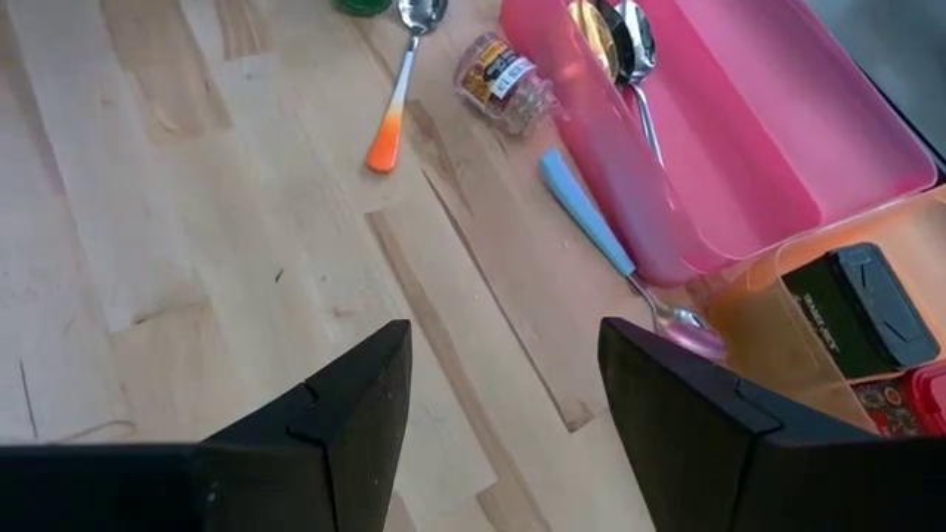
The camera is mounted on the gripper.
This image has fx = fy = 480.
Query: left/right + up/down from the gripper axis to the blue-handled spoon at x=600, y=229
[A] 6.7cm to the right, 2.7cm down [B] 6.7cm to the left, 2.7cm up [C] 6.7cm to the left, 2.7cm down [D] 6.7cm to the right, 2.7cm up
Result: A
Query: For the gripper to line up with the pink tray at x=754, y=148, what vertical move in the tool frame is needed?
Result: 1.1cm up
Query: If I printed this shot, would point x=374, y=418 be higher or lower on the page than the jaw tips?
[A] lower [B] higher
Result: A
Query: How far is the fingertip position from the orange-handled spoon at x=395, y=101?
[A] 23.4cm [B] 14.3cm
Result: A
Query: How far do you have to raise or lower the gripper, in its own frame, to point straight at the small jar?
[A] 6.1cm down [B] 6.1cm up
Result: B
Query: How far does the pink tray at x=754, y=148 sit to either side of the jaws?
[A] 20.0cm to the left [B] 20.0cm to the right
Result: B
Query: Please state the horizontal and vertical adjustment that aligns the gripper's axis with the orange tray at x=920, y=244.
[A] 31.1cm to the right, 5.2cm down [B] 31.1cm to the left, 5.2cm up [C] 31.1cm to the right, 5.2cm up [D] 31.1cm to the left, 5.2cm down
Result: A
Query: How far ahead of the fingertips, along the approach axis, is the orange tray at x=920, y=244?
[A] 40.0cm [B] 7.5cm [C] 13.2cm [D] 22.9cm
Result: D
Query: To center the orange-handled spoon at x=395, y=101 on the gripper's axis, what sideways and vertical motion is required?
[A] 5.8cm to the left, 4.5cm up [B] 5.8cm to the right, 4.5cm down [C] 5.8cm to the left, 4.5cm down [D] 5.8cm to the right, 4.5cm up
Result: A
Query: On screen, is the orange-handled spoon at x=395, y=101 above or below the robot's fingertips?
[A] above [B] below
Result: A
